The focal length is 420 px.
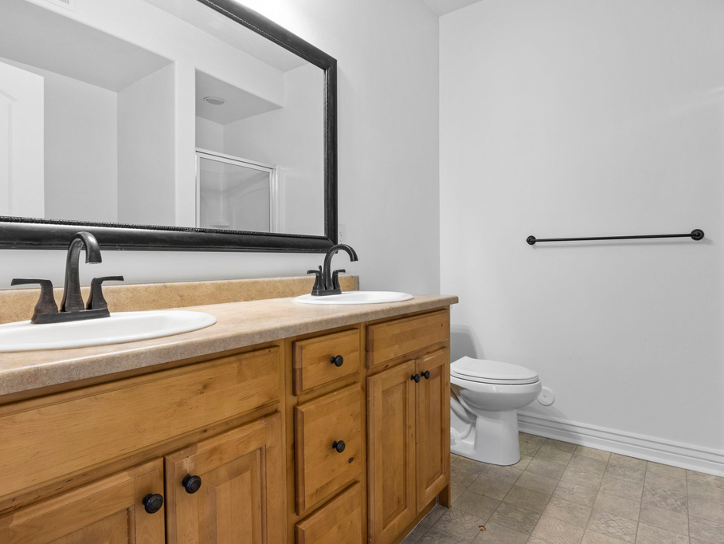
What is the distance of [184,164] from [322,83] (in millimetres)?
785

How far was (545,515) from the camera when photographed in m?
1.61

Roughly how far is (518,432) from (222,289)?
5.78 feet

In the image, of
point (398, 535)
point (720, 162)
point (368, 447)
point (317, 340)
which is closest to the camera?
point (317, 340)

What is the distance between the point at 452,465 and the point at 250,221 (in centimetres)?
150

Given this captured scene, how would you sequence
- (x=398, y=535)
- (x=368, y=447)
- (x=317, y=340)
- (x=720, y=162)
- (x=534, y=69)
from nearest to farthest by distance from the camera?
1. (x=317, y=340)
2. (x=368, y=447)
3. (x=398, y=535)
4. (x=720, y=162)
5. (x=534, y=69)

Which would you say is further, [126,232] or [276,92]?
[276,92]

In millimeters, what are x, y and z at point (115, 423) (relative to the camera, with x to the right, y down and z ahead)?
(-375, 230, 653)

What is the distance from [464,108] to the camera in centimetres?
258

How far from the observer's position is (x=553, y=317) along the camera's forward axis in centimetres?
231

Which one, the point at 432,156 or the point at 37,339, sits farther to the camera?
the point at 432,156

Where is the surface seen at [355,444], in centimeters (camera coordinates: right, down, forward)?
(-2, 48, 117)

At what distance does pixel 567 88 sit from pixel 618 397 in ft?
5.41

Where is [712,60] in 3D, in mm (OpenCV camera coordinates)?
(1595, -962, 1877)

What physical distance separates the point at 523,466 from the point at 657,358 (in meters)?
0.84

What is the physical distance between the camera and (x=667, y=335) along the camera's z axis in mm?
2002

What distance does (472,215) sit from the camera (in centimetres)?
257

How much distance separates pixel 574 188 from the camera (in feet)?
7.31

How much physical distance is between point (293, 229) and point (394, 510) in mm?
1057

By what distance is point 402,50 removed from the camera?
235cm

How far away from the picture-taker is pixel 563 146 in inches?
88.9

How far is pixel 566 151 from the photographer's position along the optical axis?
2247mm

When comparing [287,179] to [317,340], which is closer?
[317,340]
